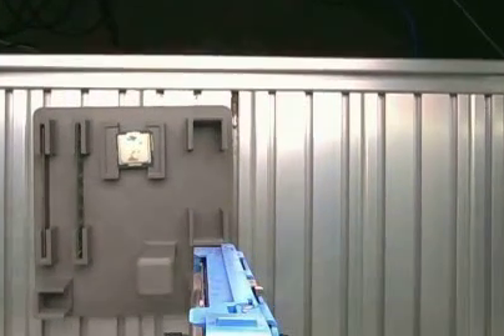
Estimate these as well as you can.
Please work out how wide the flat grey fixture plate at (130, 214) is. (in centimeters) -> I'd say 20 centimeters.
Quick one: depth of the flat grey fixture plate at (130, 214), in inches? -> Close to 20 inches.
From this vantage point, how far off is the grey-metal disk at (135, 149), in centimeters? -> It's about 50 centimeters away.
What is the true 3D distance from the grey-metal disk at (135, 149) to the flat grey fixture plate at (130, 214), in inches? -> ~3 inches
